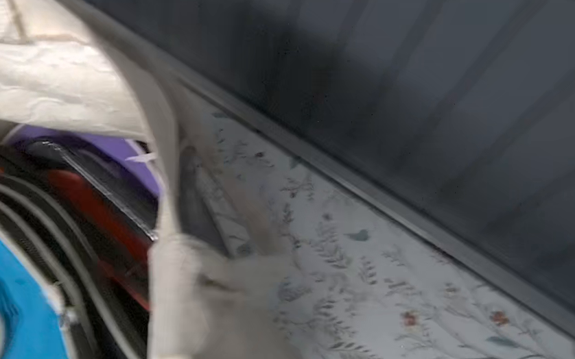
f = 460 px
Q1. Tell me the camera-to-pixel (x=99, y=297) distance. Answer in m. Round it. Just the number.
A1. 0.26

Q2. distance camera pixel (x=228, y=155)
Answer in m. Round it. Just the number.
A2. 0.57

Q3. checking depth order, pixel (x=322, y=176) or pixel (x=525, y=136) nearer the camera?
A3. pixel (x=525, y=136)

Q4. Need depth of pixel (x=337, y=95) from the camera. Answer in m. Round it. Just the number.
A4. 0.53

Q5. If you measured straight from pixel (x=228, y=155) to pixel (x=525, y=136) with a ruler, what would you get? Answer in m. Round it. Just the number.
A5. 0.29

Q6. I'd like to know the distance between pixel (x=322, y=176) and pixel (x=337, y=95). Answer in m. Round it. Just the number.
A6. 0.10

